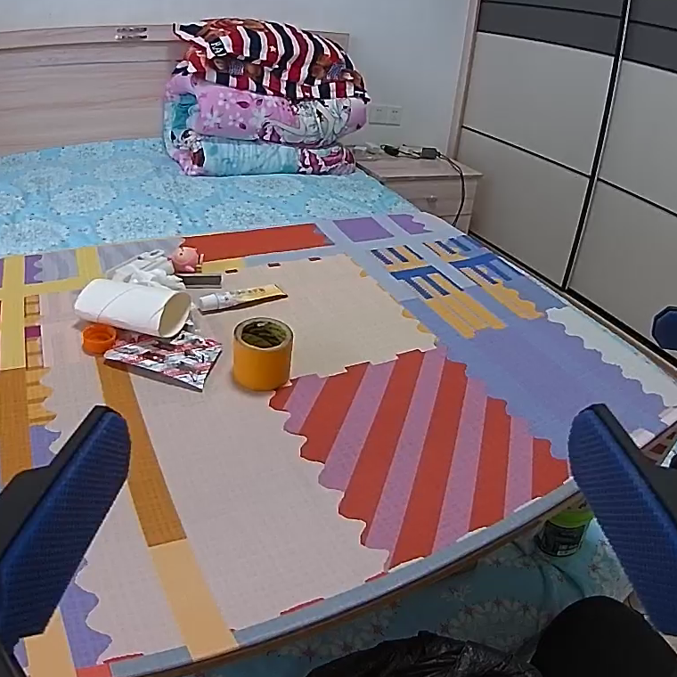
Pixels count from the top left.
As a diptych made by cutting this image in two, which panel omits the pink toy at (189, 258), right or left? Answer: right
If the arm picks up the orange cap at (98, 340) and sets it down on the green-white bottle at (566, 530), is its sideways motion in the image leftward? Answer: no
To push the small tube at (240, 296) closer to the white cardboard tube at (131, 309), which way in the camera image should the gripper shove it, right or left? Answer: left
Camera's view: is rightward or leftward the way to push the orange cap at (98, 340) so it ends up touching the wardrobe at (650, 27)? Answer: rightward
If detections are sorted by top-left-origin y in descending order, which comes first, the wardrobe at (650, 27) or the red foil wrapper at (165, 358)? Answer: the red foil wrapper
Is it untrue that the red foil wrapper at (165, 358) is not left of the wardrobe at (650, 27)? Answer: yes
